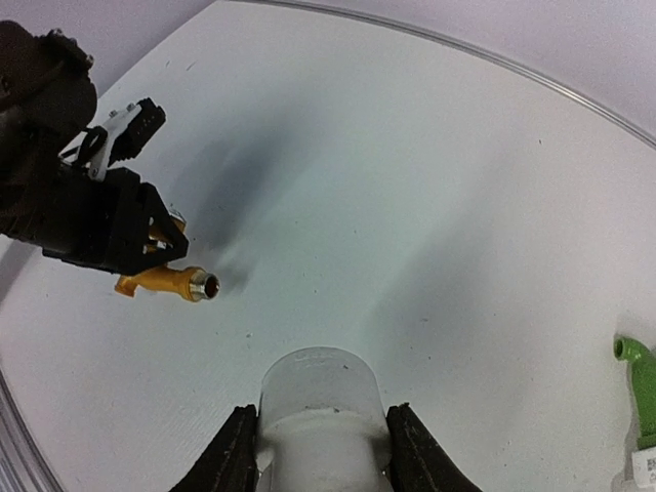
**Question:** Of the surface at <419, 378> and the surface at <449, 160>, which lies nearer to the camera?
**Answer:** surface at <419, 378>

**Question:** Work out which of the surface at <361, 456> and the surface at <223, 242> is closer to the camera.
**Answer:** surface at <361, 456>

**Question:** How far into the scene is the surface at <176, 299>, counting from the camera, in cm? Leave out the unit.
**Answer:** 31.2

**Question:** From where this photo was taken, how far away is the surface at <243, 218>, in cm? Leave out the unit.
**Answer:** 33.4

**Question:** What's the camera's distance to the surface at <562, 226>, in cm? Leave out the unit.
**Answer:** 27.2

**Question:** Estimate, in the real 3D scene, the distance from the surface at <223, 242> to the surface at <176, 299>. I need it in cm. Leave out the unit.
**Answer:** 7.1

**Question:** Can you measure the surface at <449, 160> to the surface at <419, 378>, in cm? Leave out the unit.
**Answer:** 20.4

